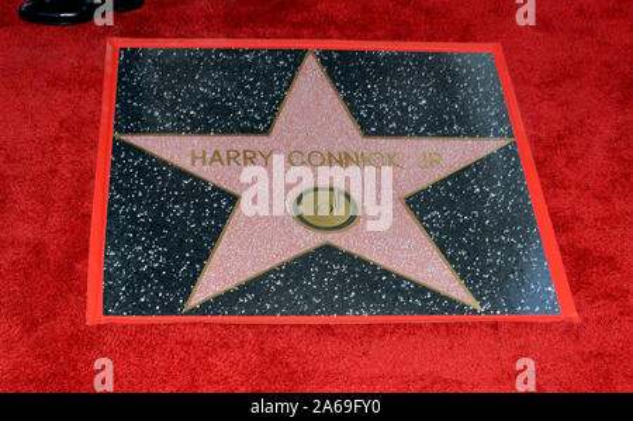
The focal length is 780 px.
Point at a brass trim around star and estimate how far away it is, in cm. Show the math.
Position in the image: (322, 244)
Edge pixels: (114, 137), (514, 140)
Apparent size = √((514 − 114)² + (140 − 137)²) = 400 px
True size ≈ 88.5 cm
Depth = focal length × true size ÷ apparent size = 780 × 88.5 ÷ 400 = 172.6 cm
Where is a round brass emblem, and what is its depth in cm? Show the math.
Position in the image: (325, 209)
Edge pixels: (293, 206), (357, 213)
Apparent size = √((357 − 293)² + (213 − 206)²) = 64 px
True size ≈ 14.6 cm
Depth = focal length × true size ÷ apparent size = 780 × 14.6 ÷ 64 = 177.9 cm
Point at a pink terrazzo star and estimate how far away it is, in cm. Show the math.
Position in the image: (291, 237)
Edge pixels: (120, 135), (505, 144)
Apparent size = √((505 − 120)² + (144 − 135)²) = 385 px
True size ≈ 85.4 cm
Depth = focal length × true size ÷ apparent size = 780 × 85.4 ÷ 385 = 173.0 cm
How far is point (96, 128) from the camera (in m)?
1.857
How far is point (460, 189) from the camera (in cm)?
180.2
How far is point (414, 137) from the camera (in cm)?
188.0
